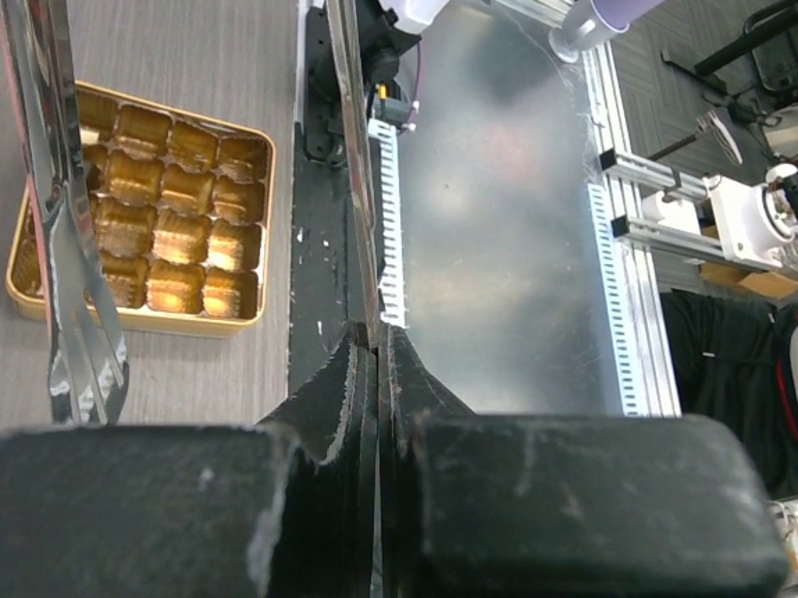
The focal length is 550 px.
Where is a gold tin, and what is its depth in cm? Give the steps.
Pixel: (180, 180)
Endpoints: (162, 331), (176, 109)
Size in pixels = sqrt((176 - 162)^2 + (331 - 109)^2) = 222 px
Actual size: about 18.8 cm
Distance from the camera = focal length * actual size / size in pixels = 550 * 18.8 / 222 = 46.6 cm
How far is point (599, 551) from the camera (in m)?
0.03
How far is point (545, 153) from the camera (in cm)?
79.1
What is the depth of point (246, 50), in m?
0.58
